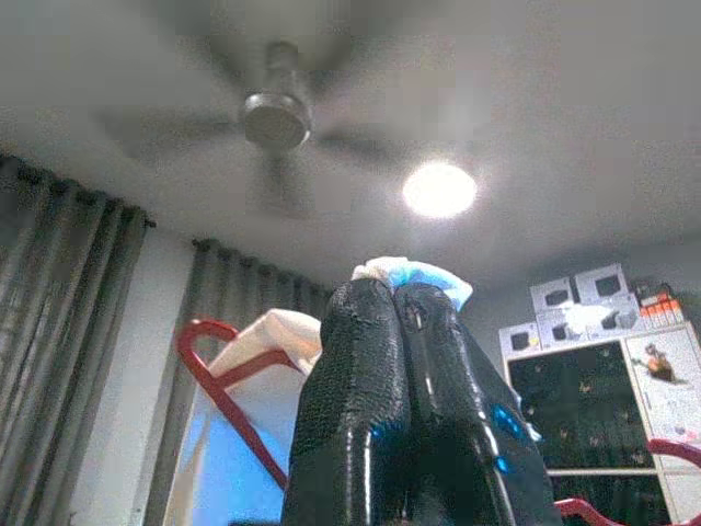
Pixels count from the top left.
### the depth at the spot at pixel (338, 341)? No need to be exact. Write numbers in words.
Seven centimetres

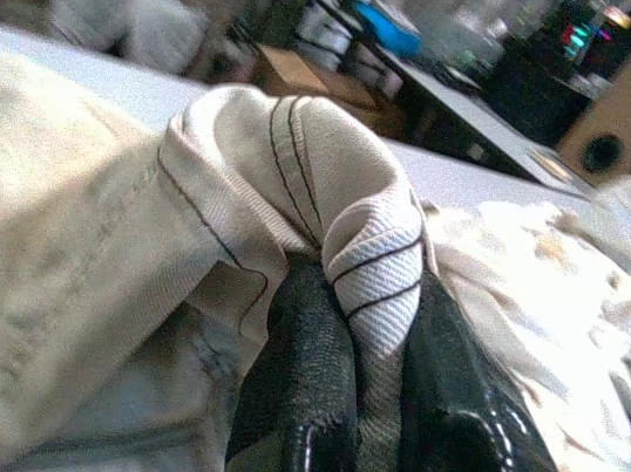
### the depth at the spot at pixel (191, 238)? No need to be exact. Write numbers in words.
Nine centimetres

